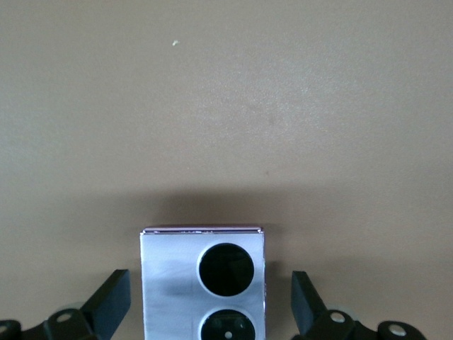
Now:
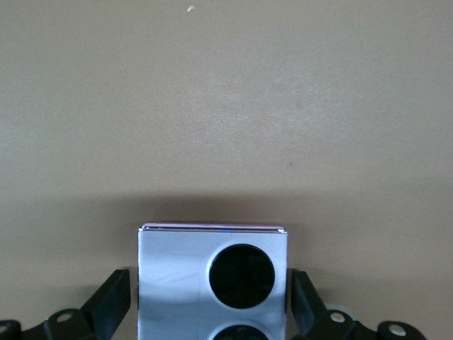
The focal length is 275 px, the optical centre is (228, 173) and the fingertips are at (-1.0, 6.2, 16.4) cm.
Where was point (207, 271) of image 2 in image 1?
[197, 266]
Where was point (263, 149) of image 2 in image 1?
[243, 161]
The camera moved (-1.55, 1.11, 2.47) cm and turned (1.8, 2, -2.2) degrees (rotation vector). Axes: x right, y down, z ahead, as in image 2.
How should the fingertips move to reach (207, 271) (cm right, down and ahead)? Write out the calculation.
Same point in image 1: (197, 266)
Lens distortion: small
Corrected for the turn = (197, 266) rotated by (-1.8, -2, 2.2) degrees = (183, 275)
Parallax in x = 183 - 207 = -24 px
Pixels from centre = 183 - 228 = -45 px
Depth = (focal length * move right - pixels from centre * move ahead) / parallax = (275 * (-1.55) - (-45) * 2.47) / (-24) = (-426.25 - (-111.15)) / (-24) = -315.1 / (-24) = 13.1 cm
Right of the camera = (x - centre x) * depth / focal length = (207 - 228) * 13.1 / 275 = -1.0 cm
Down from the camera = (y - centre y) * depth / focal length = (271 - 173) * 13.1 / 275 = 4.7 cm
From the fingertips = (right, down, depth) - fingertips = (-1.0, 4.7, 13.1) - (-1.0, 6.2, 16.4) = (0.0, -1.5, -3.3) cm
Between the fingers? no
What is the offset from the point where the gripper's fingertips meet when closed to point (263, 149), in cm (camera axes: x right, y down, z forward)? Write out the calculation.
Same point in image 1: (243, 161)
Lens distortion: small
Corrected for the turn = (243, 161) rotated by (-1.8, -2, 2.2) degrees = (234, 170)
Parallax in x = 234 - 263 = -29 px
Pixels from centre = 234 - 228 = 6 px
Depth = (focal length * move right - pixels from centre * move ahead) / parallax = (275 * (-1.55) - 6 * 2.47) / (-29) = (-426.25 - 14.82) / (-29) = -441.07 / (-29) = 15.2 cm
Right of the camera = (x - centre x) * depth / focal length = (263 - 228) * 15.2 / 275 = 1.9 cm
Down from the camera = (y - centre y) * depth / focal length = (149 - 173) * 15.2 / 275 = -1.3 cm
From the fingertips = (right, down, depth) - fingertips = (1.9, -1.3, 15.2) - (-1.0, 6.2, 16.4) = (2.9, -7.5, -1.2) cm
Between the fingers? no
